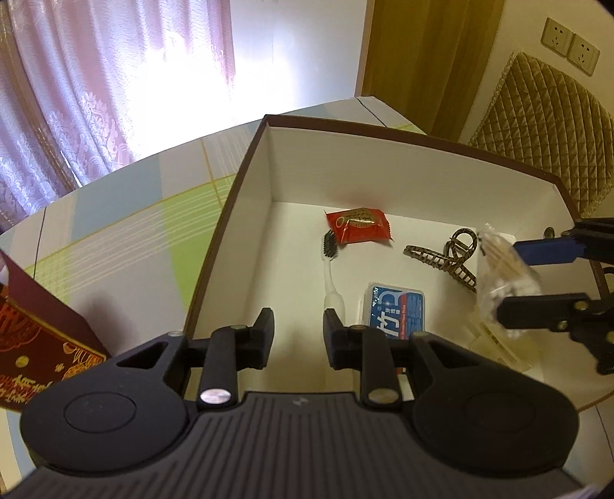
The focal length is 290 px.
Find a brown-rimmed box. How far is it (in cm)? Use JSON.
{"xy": [384, 133], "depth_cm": 24.0}
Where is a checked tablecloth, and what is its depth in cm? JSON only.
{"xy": [115, 230], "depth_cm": 30.4}
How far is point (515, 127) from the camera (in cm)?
56.4
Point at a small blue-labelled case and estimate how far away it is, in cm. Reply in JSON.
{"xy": [399, 307], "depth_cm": 23.1}
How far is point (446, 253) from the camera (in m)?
0.289
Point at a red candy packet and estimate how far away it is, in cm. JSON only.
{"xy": [359, 225], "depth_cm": 28.5}
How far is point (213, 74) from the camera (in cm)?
105.3
